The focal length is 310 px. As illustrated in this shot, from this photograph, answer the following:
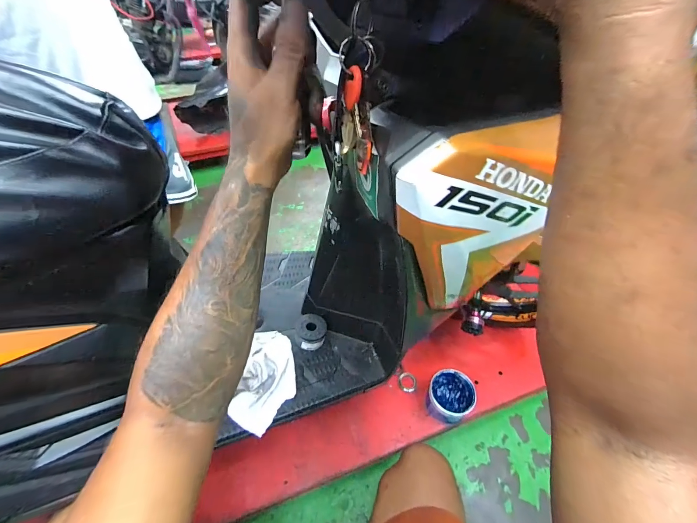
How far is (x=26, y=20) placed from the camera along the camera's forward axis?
0.553 metres

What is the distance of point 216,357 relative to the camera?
10.98 inches

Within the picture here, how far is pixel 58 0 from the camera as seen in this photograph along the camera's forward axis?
585mm

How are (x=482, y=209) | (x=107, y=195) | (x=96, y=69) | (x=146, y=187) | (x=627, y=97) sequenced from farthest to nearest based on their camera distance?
(x=96, y=69)
(x=146, y=187)
(x=107, y=195)
(x=482, y=209)
(x=627, y=97)

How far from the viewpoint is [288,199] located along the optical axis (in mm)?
1548

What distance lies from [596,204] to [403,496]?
2.012 feet

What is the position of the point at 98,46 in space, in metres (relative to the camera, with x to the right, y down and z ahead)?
(-0.533, -0.458, 0.665)

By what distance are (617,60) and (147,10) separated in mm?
1992

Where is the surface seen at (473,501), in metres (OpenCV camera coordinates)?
(0.311, 0.594, 0.772)

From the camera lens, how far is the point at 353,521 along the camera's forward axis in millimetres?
750

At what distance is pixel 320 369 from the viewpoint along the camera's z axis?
1.898ft

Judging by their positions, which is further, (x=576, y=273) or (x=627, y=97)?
(x=576, y=273)

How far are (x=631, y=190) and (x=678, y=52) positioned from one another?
0.055m

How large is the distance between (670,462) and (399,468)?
0.548 meters

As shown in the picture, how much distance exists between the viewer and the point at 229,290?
27.7 cm

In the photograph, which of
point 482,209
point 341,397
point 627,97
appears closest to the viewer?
point 627,97

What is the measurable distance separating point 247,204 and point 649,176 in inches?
10.12

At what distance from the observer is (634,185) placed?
0.144m

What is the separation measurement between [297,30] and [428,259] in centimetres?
20.6

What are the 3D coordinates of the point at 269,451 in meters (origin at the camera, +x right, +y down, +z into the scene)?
(-0.195, 0.470, 0.770)

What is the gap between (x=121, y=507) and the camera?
211 mm

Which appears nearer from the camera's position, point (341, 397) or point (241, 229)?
point (241, 229)

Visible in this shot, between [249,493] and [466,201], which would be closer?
[466,201]
